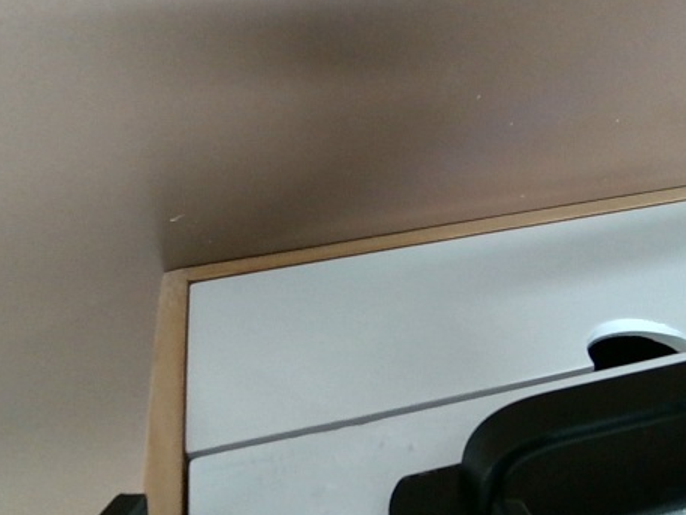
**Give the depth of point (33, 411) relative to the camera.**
0.297 meters

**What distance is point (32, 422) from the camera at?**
0.300 meters

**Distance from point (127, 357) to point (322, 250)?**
0.112 meters

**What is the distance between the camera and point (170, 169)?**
0.251 meters

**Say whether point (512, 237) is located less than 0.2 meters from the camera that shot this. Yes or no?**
No

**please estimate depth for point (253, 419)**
0.203 meters

